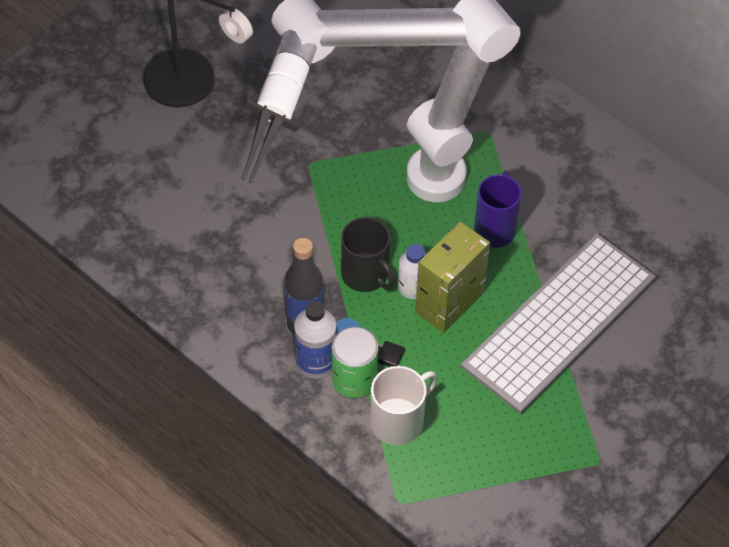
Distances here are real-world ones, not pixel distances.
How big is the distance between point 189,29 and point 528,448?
105.3cm

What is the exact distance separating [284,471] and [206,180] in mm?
904

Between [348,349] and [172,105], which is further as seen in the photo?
[172,105]

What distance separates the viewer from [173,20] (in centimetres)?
318.5

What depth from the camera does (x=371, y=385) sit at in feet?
9.71

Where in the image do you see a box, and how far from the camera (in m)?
(451, 276), 2.921 m

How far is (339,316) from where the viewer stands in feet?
10.04

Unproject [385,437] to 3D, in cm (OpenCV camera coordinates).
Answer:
(3.4, 26.2, 291.4)

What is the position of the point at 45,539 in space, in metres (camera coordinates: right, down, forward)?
(-0.665, 0.553, 3.796)

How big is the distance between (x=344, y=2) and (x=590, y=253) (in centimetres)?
71.6

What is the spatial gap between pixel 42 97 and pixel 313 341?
2.549 feet

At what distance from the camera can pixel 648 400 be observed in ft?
9.78

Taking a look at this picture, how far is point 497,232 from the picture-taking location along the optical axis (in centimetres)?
310.0

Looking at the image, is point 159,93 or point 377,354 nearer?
point 377,354

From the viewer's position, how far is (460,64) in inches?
116.58

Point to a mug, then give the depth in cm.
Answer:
(365, 255), 312.2 cm

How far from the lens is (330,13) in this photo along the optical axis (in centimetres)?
298.3

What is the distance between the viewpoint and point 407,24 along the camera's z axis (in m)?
2.94
